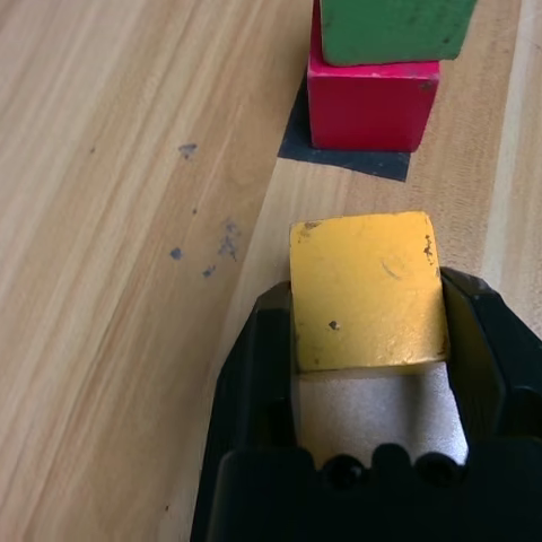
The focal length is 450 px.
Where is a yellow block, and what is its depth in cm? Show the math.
Position in the image: (368, 307)
Edge pixels: (361, 215), (374, 368)
Apparent span = sqrt((374 - 361)^2 + (368 - 215)^2) = 154 px
Real span: about 4.2 cm
Distance from the camera = focal length * real span / apparent span = 450 * 4.2 / 154 = 12.3 cm
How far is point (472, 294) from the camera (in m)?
0.106
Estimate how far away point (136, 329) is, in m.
0.149
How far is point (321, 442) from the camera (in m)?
0.136
